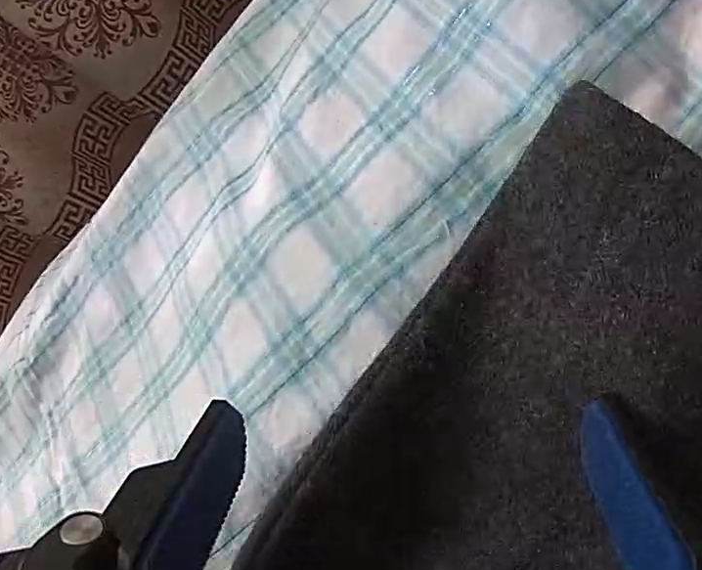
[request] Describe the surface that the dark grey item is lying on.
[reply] A white cloth with blue-green checks.
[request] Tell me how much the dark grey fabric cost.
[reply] Can't tell from the photo.
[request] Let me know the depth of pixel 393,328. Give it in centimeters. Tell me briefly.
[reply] The depth of pixel 393,328 is 15.3 centimeters.
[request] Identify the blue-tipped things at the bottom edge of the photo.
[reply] The gripper's jaws.
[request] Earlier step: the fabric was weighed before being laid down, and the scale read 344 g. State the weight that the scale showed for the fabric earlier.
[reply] The scale showed 344 g.
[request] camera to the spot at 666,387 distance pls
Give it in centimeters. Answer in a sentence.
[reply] Along the camera's viewing axis, the spot at 666,387 is 10.8 centimeters out.
